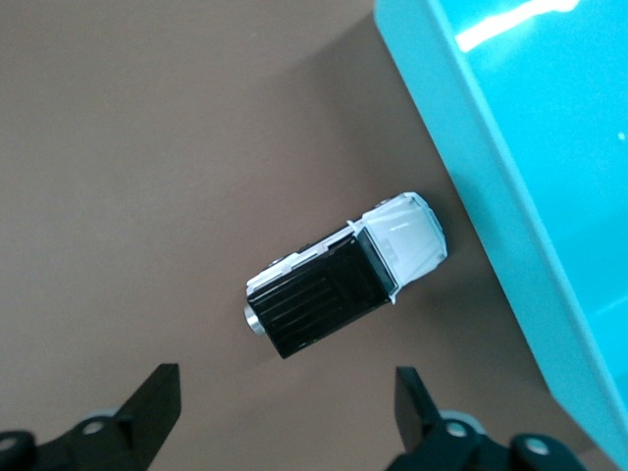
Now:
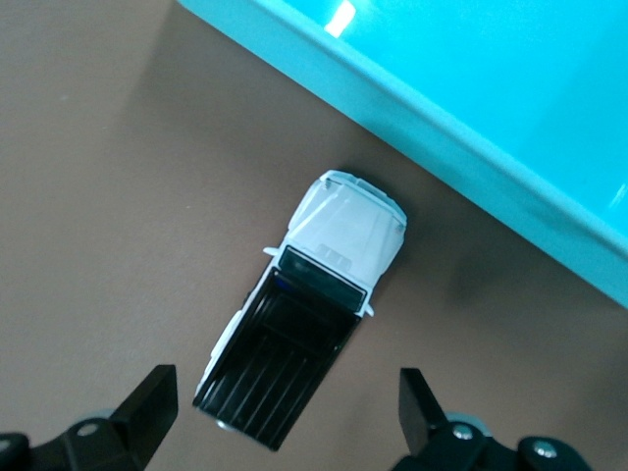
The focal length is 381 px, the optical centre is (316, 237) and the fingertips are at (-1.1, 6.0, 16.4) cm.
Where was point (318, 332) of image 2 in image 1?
[359, 294]
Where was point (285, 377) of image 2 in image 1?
[320, 312]
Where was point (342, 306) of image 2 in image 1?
[382, 286]
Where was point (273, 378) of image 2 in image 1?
[312, 308]
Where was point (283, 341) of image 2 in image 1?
[333, 288]
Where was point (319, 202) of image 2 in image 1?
[399, 210]
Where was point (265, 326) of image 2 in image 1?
[328, 271]
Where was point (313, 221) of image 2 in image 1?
[389, 220]
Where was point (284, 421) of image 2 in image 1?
[301, 340]
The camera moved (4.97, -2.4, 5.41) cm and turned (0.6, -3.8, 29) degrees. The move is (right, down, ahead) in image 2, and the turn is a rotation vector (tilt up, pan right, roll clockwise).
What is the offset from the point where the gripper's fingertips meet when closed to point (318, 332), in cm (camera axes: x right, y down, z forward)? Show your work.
In image 1: (359, 294)
Lens distortion: small
Without the rotation = (359, 294) rotated by (-0.6, 3.8, -29) degrees = (407, 264)
Disparity in x = 407 - 318 = 89 px
Pixels from centre = 407 - 316 = 91 px
Depth = (focal length * move right - pixels from centre * move ahead) / disparity = (381 * 4.97 - 91 * 5.41) / 89 = (1893.57 - 492.31) / 89 = 1401.26 / 89 = 15.7 cm
Right of the camera = (x - centre x) * depth / focal length = (318 - 316) * 15.7 / 381 = 0.1 cm
Down from the camera = (y - centre y) * depth / focal length = (332 - 237) * 15.7 / 381 = 3.9 cm
From the fingertips = (right, down, depth) - fingertips = (0.1, 3.9, 15.7) - (-1.1, 6.0, 16.4) = (1.2, -2.1, -0.7) cm
Between the fingers? no
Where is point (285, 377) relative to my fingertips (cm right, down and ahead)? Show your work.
In image 1: (320, 312)
Lens distortion: small
Without the rotation = (320, 312) rotated by (-0.6, 3.8, -29) degrees = (381, 299)
Disparity in x = 381 - 285 = 96 px
Pixels from centre = 381 - 316 = 65 px
Depth = (focal length * move right - pixels from centre * move ahead) / disparity = (381 * 4.97 - 65 * 5.41) / 96 = (1893.57 - 351.65) / 96 = 1541.92 / 96 = 16.1 cm
Right of the camera = (x - centre x) * depth / focal length = (285 - 316) * 16.1 / 381 = -1.3 cm
Down from the camera = (y - centre y) * depth / focal length = (377 - 237) * 16.1 / 381 = 5.9 cm
From the fingertips = (right, down, depth) - fingertips = (-1.3, 5.9, 16.1) - (-1.1, 6.0, 16.4) = (-0.2, -0.1, -0.3) cm
Between the fingers? yes
